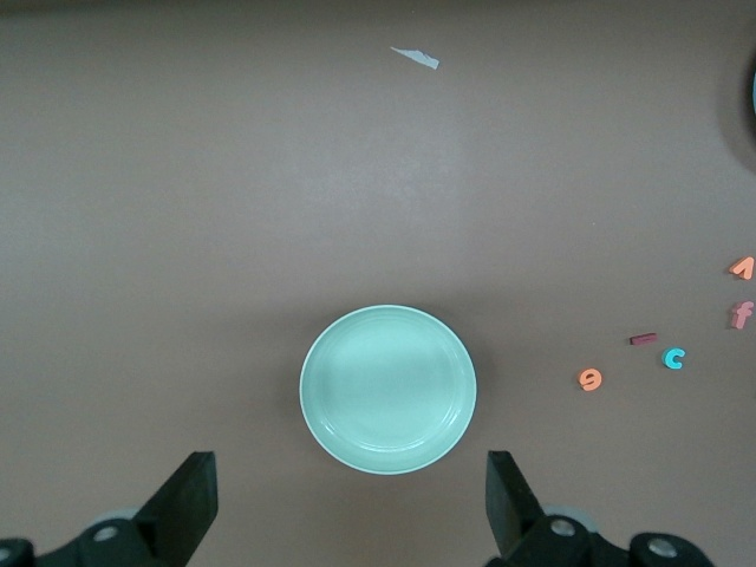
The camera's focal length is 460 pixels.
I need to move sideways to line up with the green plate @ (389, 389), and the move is 1.8 cm right.
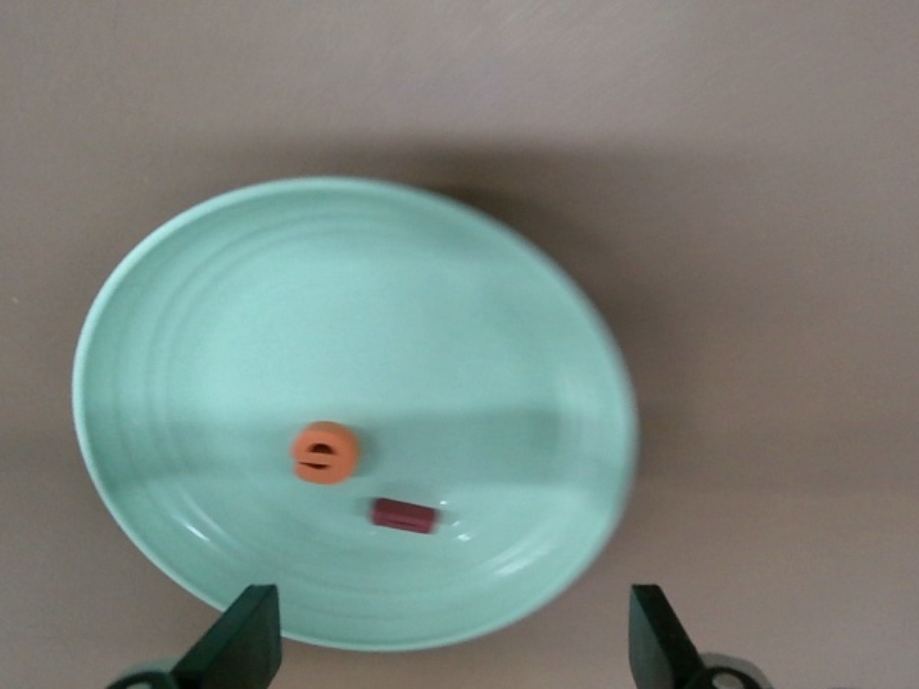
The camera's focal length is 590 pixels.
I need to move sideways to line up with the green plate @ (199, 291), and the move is 9.2 cm left.
